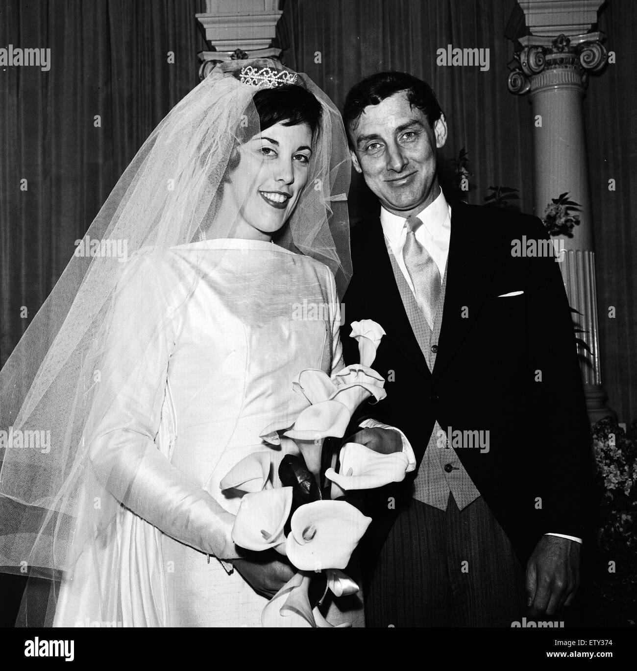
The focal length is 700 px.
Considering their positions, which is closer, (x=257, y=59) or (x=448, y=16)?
(x=257, y=59)

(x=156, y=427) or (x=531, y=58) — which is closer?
(x=156, y=427)

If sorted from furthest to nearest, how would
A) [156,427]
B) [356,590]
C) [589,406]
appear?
[589,406] → [156,427] → [356,590]

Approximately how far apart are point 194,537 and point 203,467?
0.57 ft

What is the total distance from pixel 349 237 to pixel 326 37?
2.70 meters

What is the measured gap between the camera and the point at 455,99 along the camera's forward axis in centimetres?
410

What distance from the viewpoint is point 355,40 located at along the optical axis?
4.07 m

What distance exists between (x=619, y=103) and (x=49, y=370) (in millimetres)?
3687

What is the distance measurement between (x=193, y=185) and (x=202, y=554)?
2.56 feet

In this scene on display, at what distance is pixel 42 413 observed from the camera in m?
1.50

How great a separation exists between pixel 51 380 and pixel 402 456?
0.82 m

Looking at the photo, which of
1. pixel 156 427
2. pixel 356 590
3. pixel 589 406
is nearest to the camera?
pixel 356 590

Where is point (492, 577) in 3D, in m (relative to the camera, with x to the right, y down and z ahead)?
(0.43, 0.60, 1.72)

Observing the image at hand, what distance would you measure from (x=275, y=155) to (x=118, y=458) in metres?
0.74

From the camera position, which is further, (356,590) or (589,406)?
(589,406)

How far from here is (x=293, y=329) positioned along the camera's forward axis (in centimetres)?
155

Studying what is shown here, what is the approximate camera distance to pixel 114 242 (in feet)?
5.05

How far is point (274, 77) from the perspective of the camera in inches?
63.1

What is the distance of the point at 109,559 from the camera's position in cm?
144

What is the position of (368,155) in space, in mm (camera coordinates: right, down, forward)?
(136, -493, 1909)

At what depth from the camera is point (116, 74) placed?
411 cm

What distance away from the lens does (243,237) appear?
1.61 m

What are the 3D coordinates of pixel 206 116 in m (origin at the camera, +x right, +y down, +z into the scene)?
(-0.25, -0.49, 1.55)
